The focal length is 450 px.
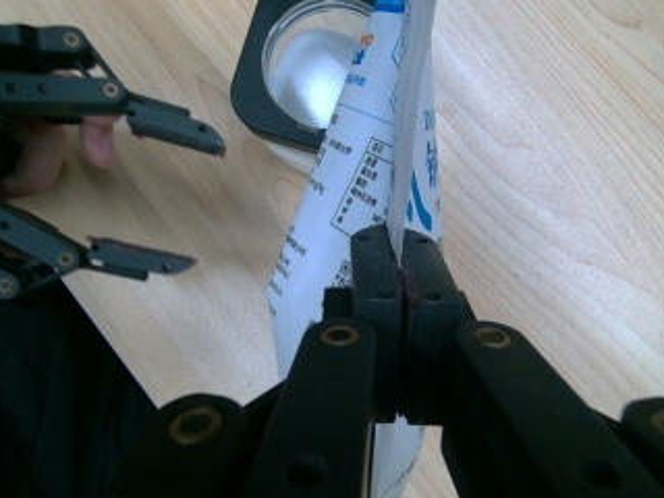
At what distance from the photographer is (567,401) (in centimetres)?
5.7

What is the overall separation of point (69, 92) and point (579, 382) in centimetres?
28.8

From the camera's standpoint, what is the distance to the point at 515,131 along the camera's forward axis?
258mm

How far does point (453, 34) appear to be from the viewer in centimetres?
26.2

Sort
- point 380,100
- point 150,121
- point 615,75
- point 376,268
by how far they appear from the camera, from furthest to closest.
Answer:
point 615,75 > point 150,121 > point 380,100 > point 376,268

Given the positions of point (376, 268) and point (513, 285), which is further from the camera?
point (513, 285)

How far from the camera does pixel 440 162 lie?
26.1 centimetres

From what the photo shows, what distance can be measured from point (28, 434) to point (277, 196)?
0.23m

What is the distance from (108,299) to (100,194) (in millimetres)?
64

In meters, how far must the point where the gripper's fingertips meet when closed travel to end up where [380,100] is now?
0.05

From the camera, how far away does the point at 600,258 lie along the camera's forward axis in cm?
25.2

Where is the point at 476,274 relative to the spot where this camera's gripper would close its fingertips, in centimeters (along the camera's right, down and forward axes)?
(7.0, 0.9, 14.6)

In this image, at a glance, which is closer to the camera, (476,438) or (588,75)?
(476,438)

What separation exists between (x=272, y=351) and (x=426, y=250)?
184mm

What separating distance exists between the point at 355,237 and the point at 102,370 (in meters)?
0.29

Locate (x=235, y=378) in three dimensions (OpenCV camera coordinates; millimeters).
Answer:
(-56, 76, 267)

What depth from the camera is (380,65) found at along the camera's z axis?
0.403 feet

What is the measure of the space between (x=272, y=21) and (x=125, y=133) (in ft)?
0.45

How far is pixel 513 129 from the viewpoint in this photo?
0.26m

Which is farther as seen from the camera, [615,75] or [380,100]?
[615,75]

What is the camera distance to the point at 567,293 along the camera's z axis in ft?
0.83

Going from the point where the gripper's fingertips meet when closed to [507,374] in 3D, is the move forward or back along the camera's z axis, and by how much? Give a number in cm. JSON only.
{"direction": "back", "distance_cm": 4.9}

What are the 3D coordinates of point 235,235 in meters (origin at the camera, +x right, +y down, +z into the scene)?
(-0.057, -0.008, 0.270)

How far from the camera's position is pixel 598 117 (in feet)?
0.83

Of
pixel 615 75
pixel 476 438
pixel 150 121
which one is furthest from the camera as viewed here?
pixel 615 75

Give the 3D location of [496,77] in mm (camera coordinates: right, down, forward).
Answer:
(97, -101, 260)

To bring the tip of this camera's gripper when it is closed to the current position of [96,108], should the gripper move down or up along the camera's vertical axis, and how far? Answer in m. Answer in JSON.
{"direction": "up", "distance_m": 0.061}
